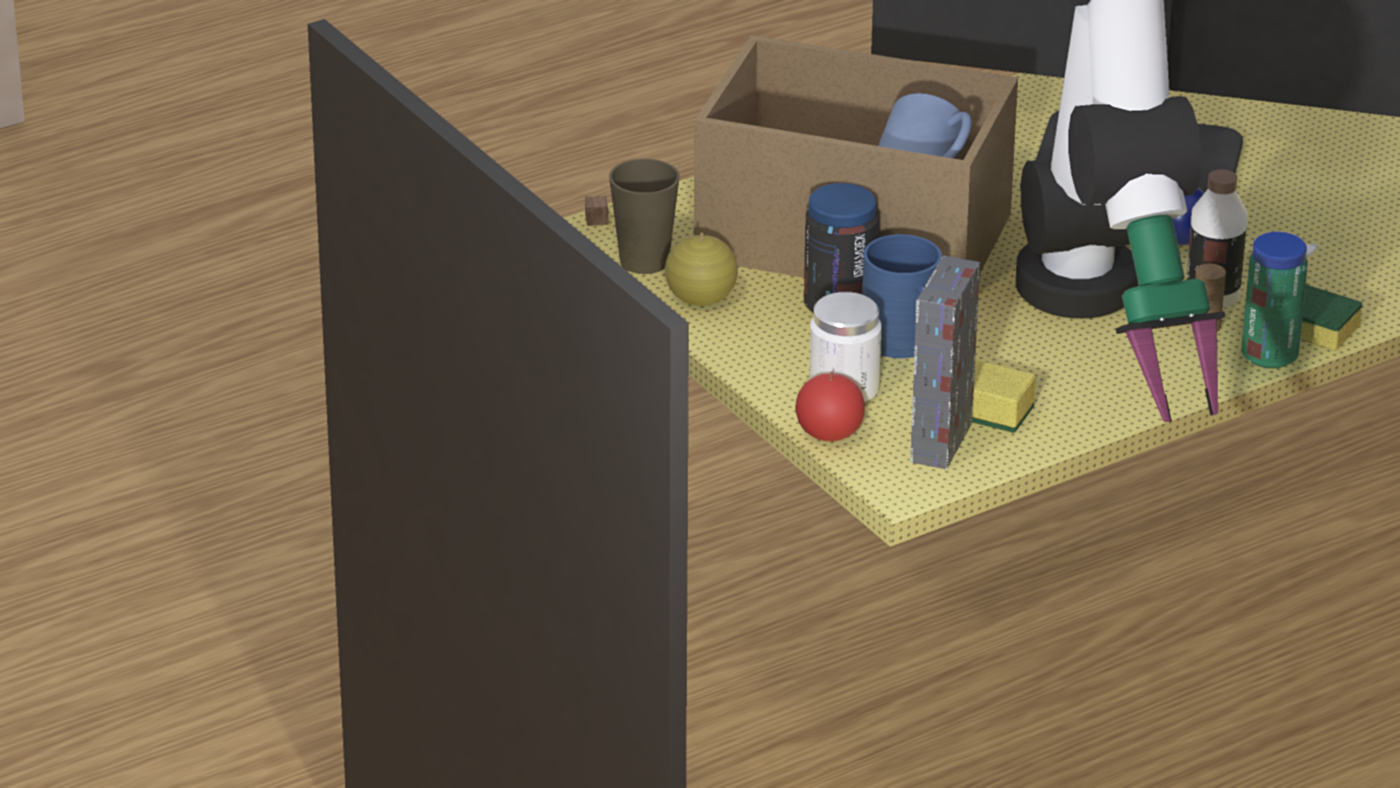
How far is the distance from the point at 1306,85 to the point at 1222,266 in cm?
29.9

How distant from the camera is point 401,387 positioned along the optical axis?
14.448ft

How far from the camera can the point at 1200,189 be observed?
180.18 inches

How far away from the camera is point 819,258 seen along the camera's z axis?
14.503ft

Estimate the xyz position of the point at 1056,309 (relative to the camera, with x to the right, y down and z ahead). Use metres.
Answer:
(0.374, -0.089, 4.463)

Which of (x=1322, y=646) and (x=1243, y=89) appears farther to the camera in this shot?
(x=1322, y=646)

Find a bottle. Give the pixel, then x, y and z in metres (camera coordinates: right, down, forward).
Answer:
(1219,232), at (0.542, -0.169, 4.436)

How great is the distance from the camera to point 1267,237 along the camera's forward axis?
171.11 inches

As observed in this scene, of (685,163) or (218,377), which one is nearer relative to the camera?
(218,377)

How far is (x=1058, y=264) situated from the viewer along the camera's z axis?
4.467 meters

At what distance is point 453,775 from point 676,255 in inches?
24.53

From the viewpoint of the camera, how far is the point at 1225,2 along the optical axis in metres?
4.613

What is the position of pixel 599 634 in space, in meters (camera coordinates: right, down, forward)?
(-0.099, 0.236, 4.170)

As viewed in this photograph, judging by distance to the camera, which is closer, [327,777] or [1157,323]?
[1157,323]

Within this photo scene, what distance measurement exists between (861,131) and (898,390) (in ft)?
1.335

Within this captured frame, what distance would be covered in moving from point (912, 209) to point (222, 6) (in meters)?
2.453

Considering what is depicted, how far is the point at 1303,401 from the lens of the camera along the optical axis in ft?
18.795

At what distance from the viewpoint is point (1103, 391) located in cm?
435.0
